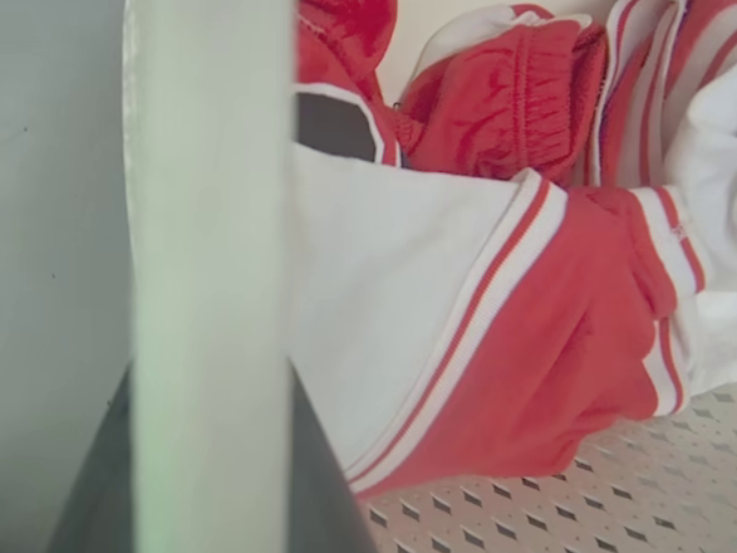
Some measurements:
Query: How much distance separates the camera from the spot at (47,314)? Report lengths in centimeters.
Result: Its depth is about 40.0 cm.
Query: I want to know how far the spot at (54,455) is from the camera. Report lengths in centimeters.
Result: 41.4 cm from the camera.
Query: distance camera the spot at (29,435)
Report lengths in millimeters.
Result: Somewhere near 405 mm.
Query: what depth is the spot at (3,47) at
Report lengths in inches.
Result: Approximately 14.2 in.
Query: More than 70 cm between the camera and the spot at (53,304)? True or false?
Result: false
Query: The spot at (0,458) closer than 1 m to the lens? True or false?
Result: true
